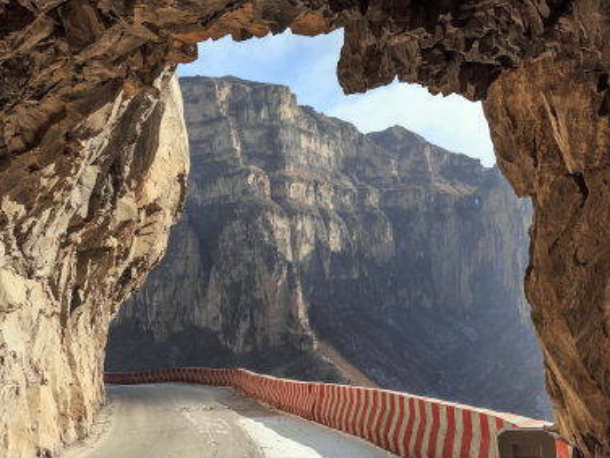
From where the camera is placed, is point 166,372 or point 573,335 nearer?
point 573,335

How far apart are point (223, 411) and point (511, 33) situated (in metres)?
17.9

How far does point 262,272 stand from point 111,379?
31.3m

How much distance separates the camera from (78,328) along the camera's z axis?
66.8 ft

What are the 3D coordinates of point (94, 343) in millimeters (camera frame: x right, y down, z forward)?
(-7756, 4223, 24151)

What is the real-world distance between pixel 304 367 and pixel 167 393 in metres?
40.1

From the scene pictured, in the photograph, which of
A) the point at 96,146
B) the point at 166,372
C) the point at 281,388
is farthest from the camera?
the point at 166,372

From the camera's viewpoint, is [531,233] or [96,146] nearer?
[531,233]

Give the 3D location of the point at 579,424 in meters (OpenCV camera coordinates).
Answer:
(2.39, 1.72, 6.17)

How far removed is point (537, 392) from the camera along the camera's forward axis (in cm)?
8232

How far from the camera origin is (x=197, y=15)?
19.4 ft

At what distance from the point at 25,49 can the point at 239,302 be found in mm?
69264

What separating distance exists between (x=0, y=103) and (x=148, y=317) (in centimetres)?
7173

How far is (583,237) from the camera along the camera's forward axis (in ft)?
19.9

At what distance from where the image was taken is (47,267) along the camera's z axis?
47.2ft

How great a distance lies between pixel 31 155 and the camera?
9478mm

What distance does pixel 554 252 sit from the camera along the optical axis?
21.2ft

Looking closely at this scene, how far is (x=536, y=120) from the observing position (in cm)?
657

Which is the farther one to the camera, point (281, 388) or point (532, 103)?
point (281, 388)

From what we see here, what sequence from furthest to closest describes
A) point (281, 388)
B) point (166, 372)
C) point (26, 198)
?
point (166, 372), point (281, 388), point (26, 198)

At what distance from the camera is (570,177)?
20.7 feet

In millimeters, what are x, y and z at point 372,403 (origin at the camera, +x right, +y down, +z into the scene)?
(1392, 3672, 14309)

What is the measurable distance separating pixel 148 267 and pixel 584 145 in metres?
24.3
